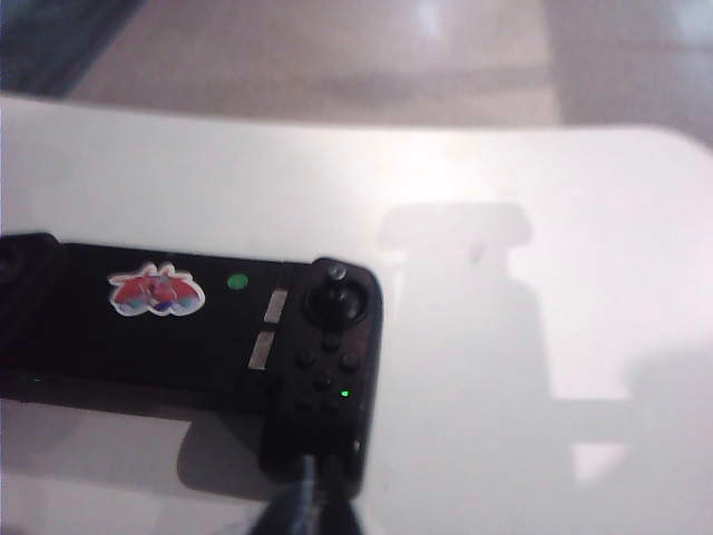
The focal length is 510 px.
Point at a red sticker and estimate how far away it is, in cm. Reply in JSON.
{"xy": [155, 292], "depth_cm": 24.7}
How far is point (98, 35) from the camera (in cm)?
181.0
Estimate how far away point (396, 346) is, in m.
0.257
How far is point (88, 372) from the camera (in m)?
0.220
